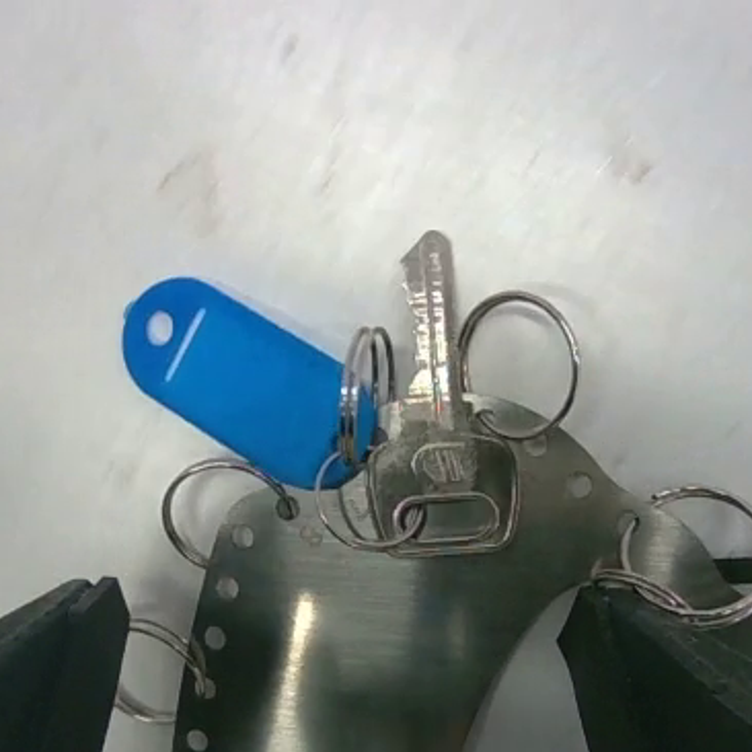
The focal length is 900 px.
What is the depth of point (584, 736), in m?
0.154
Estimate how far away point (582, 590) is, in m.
0.145
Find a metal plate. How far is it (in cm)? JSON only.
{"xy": [360, 642], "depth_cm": 15.3}
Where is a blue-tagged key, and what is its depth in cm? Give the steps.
Location: (220, 364)
Edge pixels: (200, 429), (269, 319)
Apparent span = √((269 - 200)² + (429 - 319)²) = 130 px
Actual span ≈ 2.2 cm
Depth = focal length · actual span / apparent span = 900 · 2.2 / 130 = 15.2 cm
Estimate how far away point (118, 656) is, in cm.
15.0
